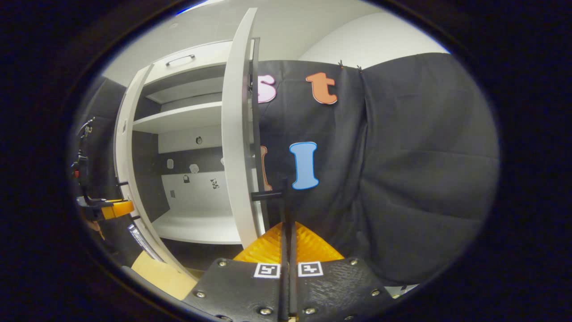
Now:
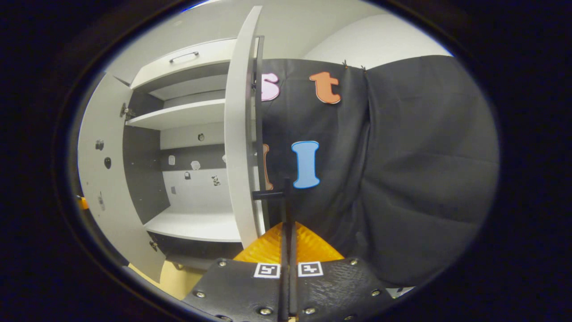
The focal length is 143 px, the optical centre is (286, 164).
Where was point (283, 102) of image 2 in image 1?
[279, 103]
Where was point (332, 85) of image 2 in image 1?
[329, 85]
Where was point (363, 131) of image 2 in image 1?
[360, 131]
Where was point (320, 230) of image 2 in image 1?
[320, 230]
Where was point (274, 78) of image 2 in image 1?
[271, 79]
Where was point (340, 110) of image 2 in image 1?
[337, 110]
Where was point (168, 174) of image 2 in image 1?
[167, 177]
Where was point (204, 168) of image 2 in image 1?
[203, 171]
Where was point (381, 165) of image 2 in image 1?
[380, 164]
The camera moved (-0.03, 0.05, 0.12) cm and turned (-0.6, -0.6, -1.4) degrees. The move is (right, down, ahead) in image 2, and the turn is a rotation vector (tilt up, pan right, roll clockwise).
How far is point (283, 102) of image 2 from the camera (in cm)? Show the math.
Same point in image 1: (279, 103)
Lens distortion: too large to triangulate
Depth by eye ≈ 74.6 cm
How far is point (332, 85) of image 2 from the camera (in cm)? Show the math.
Same point in image 1: (329, 85)
Lens distortion: too large to triangulate
Depth by eye ≈ 72.3 cm
